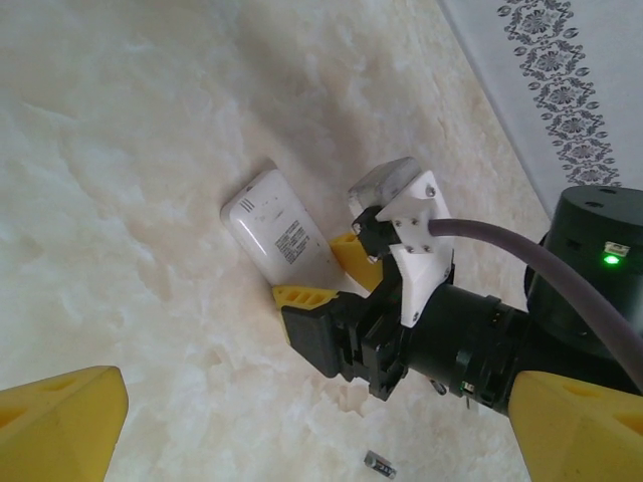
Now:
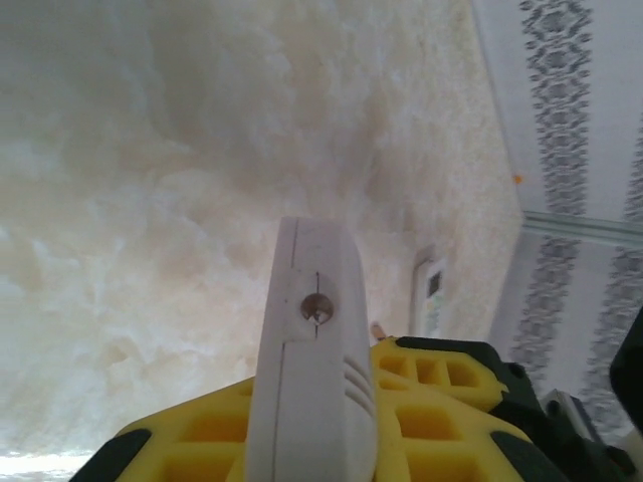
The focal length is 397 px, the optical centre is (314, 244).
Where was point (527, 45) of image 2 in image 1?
[543, 117]
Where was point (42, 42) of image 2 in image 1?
[181, 140]
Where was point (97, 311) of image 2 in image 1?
[203, 321]
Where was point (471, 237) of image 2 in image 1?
[519, 291]
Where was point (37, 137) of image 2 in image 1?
[174, 197]
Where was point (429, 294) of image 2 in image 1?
hidden
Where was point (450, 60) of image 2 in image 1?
[471, 135]
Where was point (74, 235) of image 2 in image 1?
[192, 263]
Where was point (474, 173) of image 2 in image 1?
[512, 230]
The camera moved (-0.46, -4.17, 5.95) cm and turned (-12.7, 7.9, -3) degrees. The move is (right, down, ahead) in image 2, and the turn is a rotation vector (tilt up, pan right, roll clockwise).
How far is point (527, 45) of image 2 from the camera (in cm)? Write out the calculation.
Same point in image 1: (543, 117)
Lens distortion: small
Without the rotation = (543, 117) rotated by (12.7, -7.9, 3) degrees = (501, 36)
Shift in x = 501 - 527 = -26 px
Pixels from centre = 501 - 314 = 187 px
Depth = (focal length · move right - pixels from centre · move ahead) / shift = (397 · (-0.46) - 187 · 5.95) / (-26) = (-182.62 - 1112.65) / (-26) = -1295.27 / (-26) = 49.8 cm
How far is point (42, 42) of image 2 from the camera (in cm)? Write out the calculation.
Same point in image 1: (181, 140)
Lens distortion: small
Without the rotation = (181, 140) rotated by (12.7, -7.9, 3) degrees = (109, 18)
Shift in x = 109 - 42 = 67 px
Pixels from centre = 109 - 314 = -205 px
Depth = (focal length · move right - pixels from centre · move ahead) / shift = (397 · (-0.46) - (-205) · 5.95) / 67 = (-182.62 - (-1219.75)) / 67 = 1037.13 / 67 = 15.5 cm
